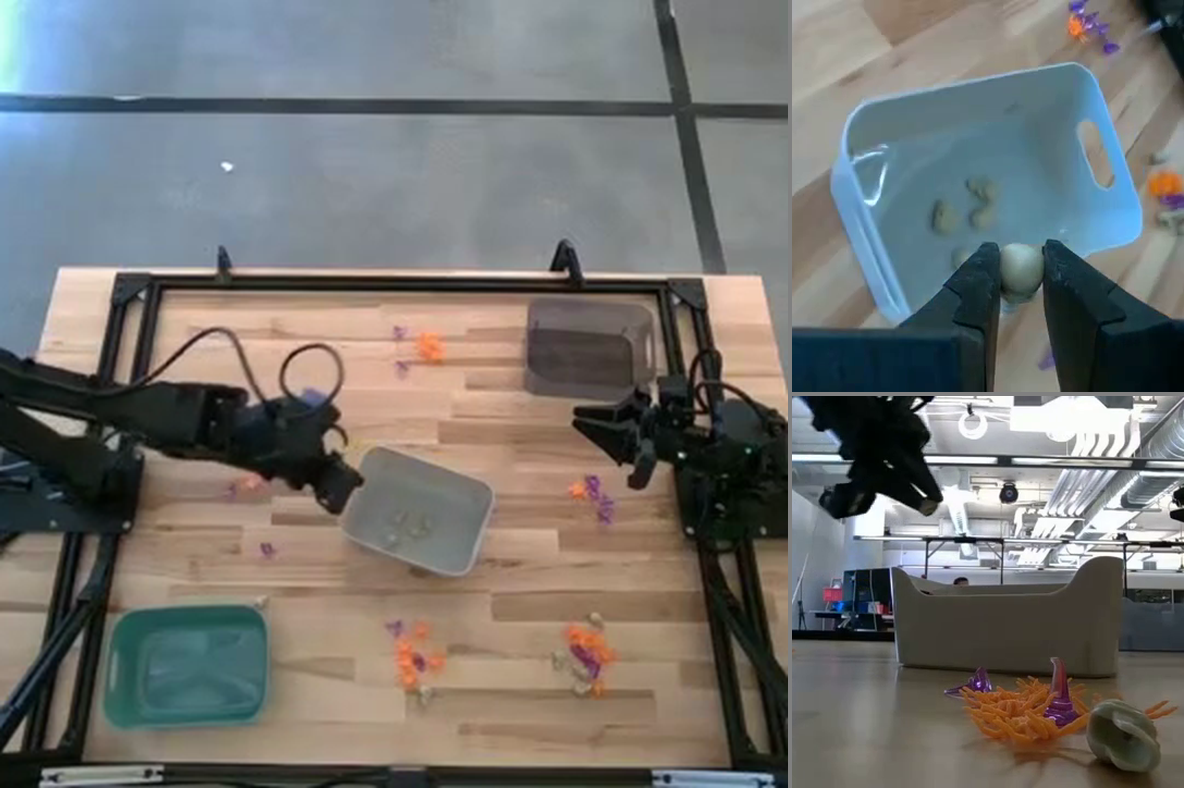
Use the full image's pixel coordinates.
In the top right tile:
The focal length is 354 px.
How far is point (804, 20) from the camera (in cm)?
23.1
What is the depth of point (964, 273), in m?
0.081
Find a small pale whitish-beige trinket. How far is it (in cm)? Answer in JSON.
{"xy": [1018, 267], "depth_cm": 9.8}
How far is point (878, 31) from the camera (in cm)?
25.9
